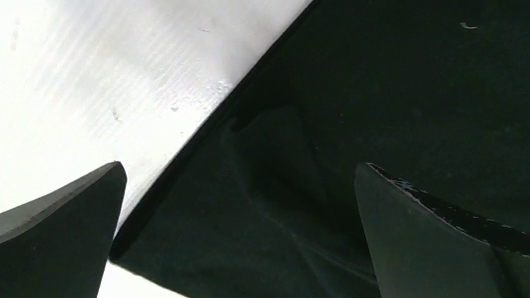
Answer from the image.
left/right distance from the fingertips to the black cloth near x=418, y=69
Right 3.2 inches

How far must I push the gripper forward so the fingertips line up with the black cloth?
2.0 inches

